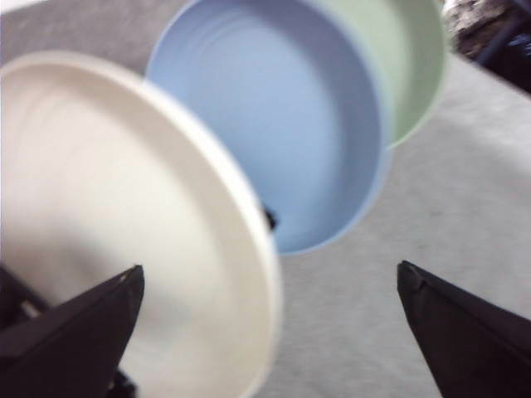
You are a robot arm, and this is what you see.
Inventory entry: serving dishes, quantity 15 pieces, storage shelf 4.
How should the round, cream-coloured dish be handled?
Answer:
It should be gripped gently by its rim and kept steady so that it does not slip or knock against nearby dishes.
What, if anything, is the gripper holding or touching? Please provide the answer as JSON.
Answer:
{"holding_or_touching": "round cream-coloured dish"}
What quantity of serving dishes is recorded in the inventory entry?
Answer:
15 pieces
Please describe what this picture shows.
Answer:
The picture shows a close view of three round dishes, one cream, one blue and one green, above a grey surface, with dark gripper parts visible at the lower edges.
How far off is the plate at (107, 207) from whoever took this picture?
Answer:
21.8 centimeters.
